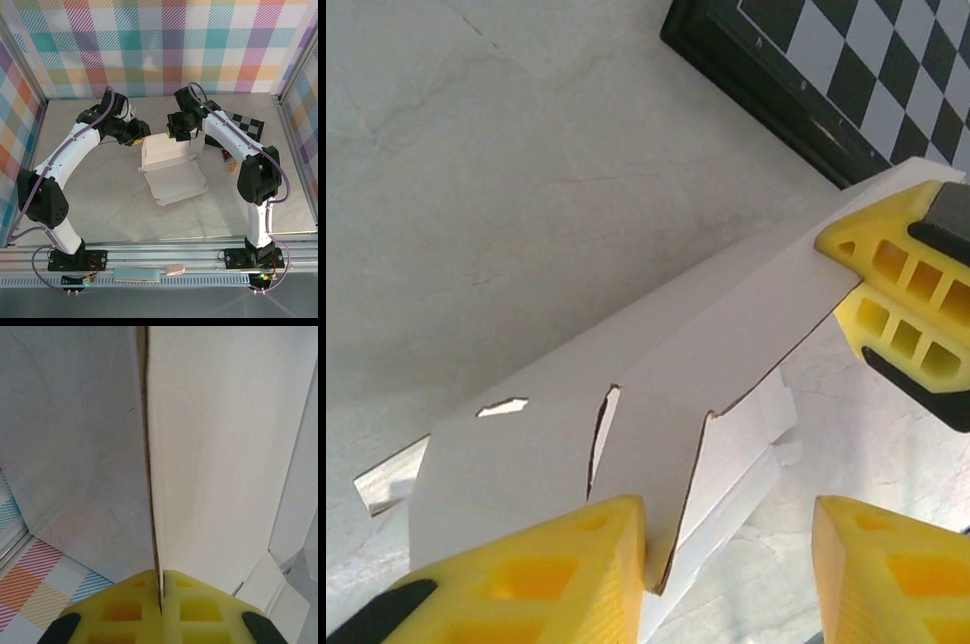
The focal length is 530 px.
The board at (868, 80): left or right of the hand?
right
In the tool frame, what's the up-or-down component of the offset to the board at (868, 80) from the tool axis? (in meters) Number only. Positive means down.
-0.065
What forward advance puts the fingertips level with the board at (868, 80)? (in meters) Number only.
0.318
